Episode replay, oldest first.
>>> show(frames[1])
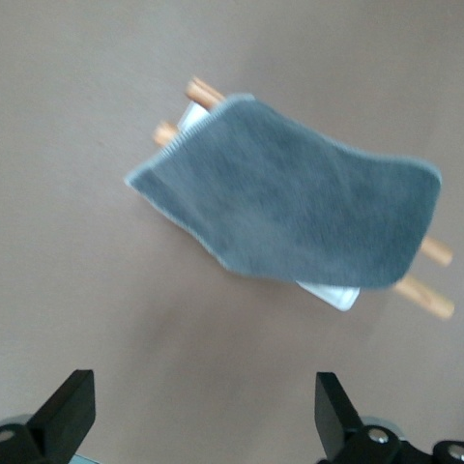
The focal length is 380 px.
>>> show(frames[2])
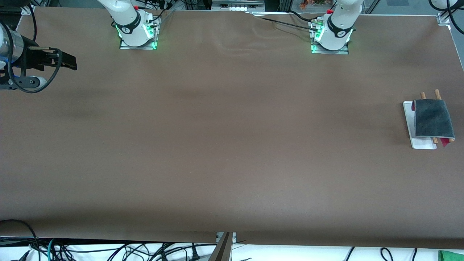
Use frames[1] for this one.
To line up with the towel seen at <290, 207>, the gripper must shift right.
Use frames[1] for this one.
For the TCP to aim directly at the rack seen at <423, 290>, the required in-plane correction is 15 centimeters right and 1 centimeter up.
